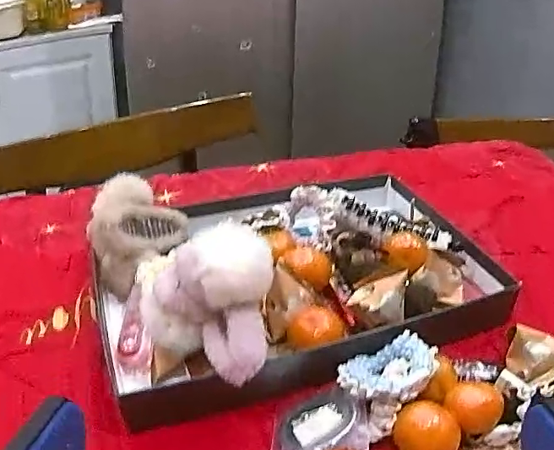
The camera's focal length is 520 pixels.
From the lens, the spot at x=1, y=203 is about 0.56 metres away.
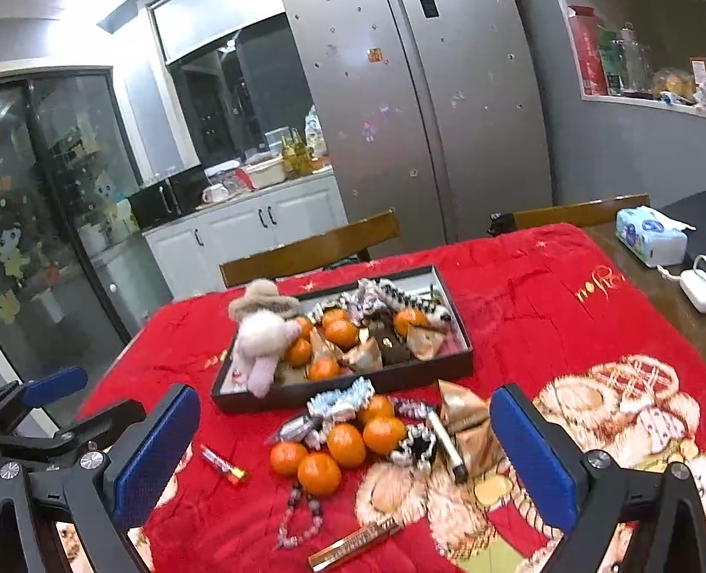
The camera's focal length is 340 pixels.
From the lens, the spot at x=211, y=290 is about 2.07 metres away.
